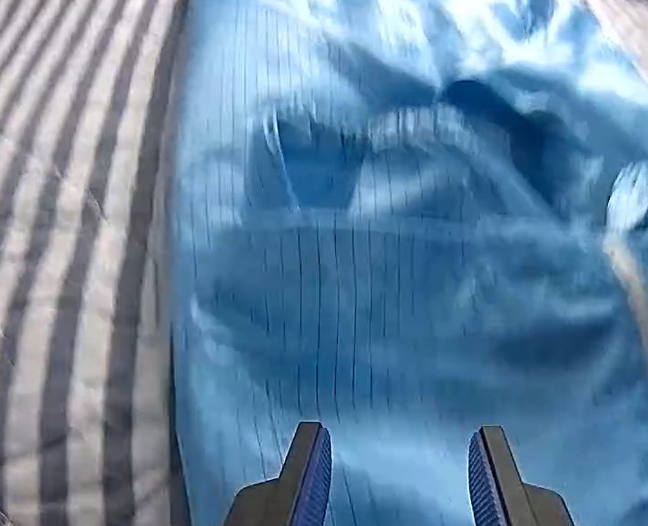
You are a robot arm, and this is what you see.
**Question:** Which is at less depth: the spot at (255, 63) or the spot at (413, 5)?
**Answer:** The spot at (255, 63).

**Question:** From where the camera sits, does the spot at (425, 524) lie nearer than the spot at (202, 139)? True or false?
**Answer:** True.

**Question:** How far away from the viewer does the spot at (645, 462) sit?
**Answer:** 15.0 centimetres.

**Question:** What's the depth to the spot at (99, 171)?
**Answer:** 23.0 centimetres.

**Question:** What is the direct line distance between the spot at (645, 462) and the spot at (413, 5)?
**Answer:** 30.1 centimetres.

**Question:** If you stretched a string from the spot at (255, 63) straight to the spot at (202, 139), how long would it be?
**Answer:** 5.8 centimetres.

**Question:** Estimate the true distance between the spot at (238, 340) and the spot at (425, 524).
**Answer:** 7.5 centimetres.

